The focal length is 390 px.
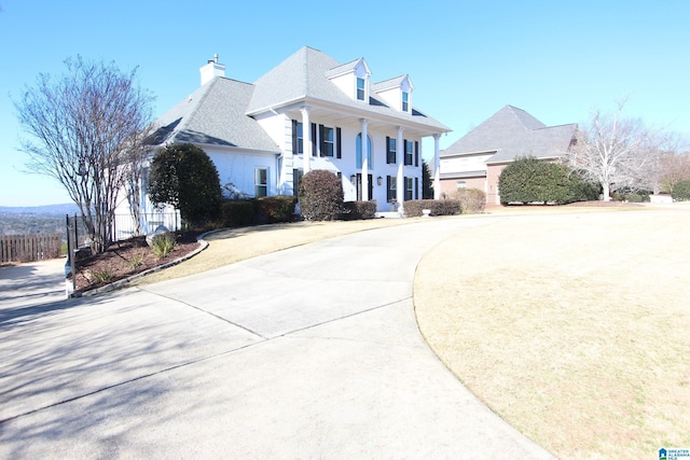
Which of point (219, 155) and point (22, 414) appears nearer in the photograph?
point (22, 414)

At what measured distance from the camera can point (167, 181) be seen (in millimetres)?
14820

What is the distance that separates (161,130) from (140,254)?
10.6 metres

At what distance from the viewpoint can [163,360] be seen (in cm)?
411

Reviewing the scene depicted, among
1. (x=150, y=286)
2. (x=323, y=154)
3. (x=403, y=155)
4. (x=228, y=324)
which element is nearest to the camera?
(x=228, y=324)

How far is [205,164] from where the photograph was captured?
15.8 meters

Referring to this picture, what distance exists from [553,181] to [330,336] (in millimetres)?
30373

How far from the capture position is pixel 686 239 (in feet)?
29.7

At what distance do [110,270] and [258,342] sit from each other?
7.53 m

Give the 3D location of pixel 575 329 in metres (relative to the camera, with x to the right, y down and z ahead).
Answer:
(2.52, 1.08, 4.32)

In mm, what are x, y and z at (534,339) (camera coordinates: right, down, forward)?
(1985, 1154, 4145)

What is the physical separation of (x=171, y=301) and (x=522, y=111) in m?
45.3

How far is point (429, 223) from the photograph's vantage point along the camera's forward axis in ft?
53.1

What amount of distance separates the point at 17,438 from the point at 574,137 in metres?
40.4

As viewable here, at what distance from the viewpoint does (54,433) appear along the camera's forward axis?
290cm

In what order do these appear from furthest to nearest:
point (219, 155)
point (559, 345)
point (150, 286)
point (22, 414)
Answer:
point (219, 155) → point (150, 286) → point (559, 345) → point (22, 414)

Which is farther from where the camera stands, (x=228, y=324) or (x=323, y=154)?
(x=323, y=154)

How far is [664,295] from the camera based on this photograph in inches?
205

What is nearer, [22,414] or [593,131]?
[22,414]

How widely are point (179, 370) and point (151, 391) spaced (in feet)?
1.34

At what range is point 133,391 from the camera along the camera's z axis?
3.46m

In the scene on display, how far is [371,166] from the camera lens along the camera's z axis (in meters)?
25.7

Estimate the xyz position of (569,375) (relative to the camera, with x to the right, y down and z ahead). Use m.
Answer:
(1.96, 1.27, 3.44)
